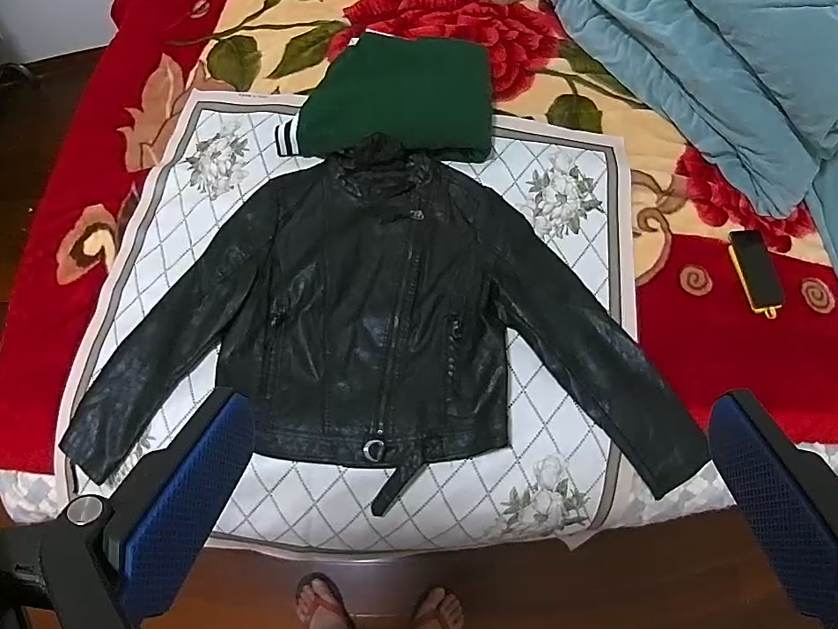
<question>Could you figure out which of the dark green garment @ 420,92 and the black garment @ 361,292 is farther away?</question>
<answer>the dark green garment</answer>
<question>Tell me how far it is between the dark green garment @ 420,92 and the black garment @ 361,292. Roughly is fine.</question>
<answer>347 mm</answer>
<question>How much does the dark green garment @ 420,92 measure along its longest side? Roughly is fine.</question>
<answer>308 mm</answer>
